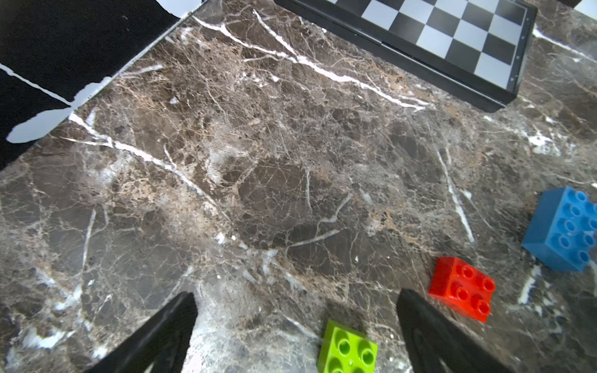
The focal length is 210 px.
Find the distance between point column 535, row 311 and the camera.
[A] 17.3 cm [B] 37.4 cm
A
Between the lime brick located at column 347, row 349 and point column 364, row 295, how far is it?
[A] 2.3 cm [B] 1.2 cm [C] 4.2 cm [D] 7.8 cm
C
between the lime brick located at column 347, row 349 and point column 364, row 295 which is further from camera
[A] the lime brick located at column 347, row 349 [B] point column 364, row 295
B
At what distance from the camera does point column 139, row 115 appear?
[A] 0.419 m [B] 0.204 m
B
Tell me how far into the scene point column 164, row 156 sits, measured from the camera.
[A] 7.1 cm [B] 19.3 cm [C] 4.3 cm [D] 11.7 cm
B
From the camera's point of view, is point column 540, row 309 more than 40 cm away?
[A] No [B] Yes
A
